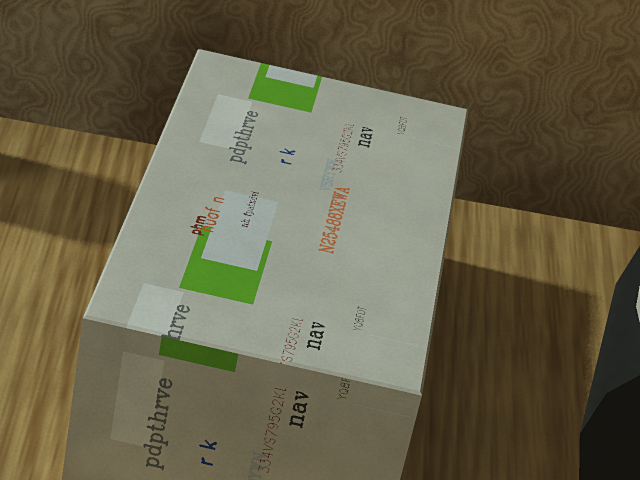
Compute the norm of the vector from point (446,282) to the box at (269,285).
About 14.5 centimeters.
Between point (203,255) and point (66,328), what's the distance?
About 8.5 centimeters.
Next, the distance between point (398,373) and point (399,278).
About 4.7 centimeters.
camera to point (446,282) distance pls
About 70.9 centimeters.
